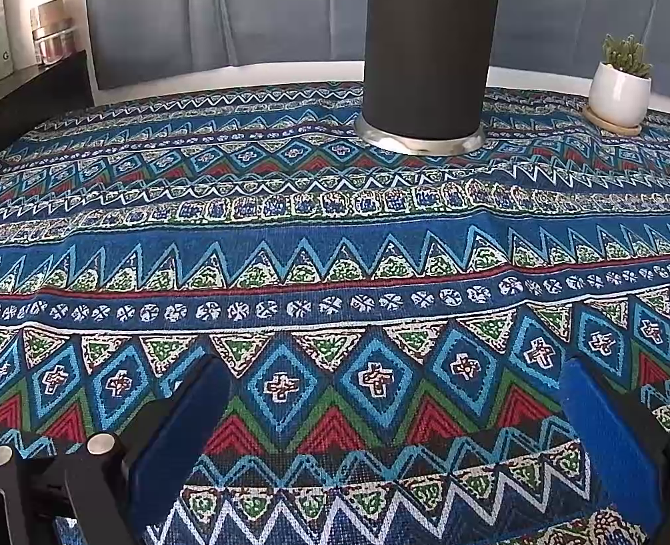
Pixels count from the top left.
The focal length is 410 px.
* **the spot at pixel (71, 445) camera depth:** 13.0 centimetres.
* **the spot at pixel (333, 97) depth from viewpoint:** 42.7 centimetres.
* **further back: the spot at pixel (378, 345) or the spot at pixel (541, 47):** The spot at pixel (541, 47).
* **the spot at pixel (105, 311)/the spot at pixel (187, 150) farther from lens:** The spot at pixel (187, 150).
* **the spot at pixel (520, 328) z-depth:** 17.4 centimetres.
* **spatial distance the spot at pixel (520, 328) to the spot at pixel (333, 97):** 34.7 centimetres.
